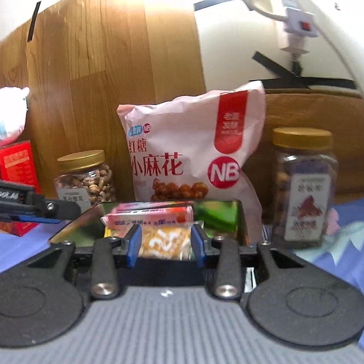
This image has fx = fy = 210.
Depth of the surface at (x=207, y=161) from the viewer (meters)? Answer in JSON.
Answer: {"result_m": 0.278}
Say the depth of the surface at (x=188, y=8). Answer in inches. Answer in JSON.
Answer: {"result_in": 10.8}
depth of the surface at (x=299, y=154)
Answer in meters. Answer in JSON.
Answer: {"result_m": 0.232}
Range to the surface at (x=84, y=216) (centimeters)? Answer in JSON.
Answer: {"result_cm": 26.1}
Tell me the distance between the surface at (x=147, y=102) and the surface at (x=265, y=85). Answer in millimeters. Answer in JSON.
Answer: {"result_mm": 205}
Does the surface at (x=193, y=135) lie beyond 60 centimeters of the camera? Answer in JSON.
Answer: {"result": false}
